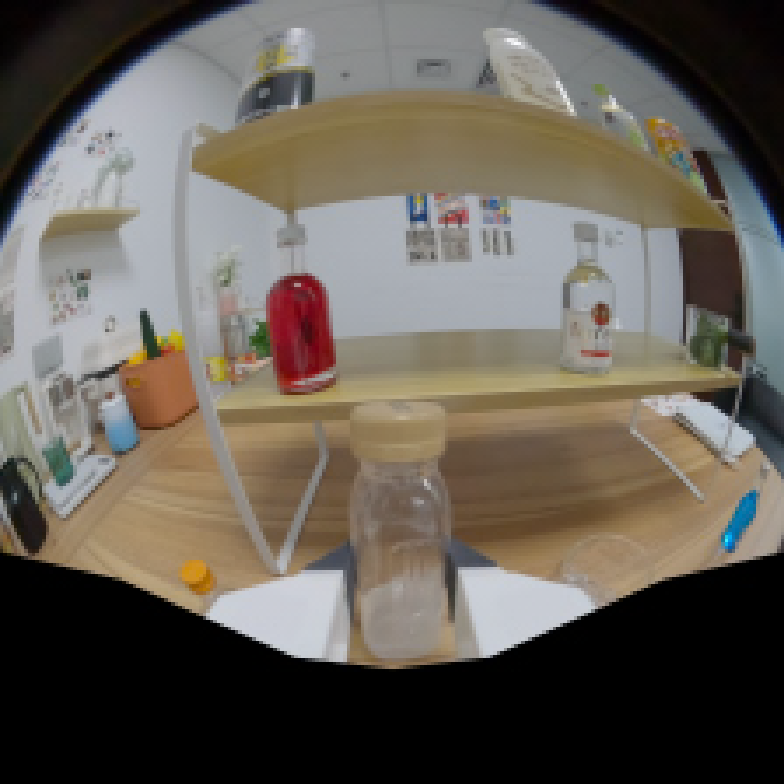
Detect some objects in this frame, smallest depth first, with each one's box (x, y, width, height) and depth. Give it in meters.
1. orange bottle cap: [182, 560, 35, 35]; 0.109 m
2. clear glass bowl: [560, 536, 91, 70]; 0.137 m
3. red liquor bottle: [266, 220, 70, 176]; 0.165 m
4. orange storage box: [119, 350, 81, 80]; 0.496 m

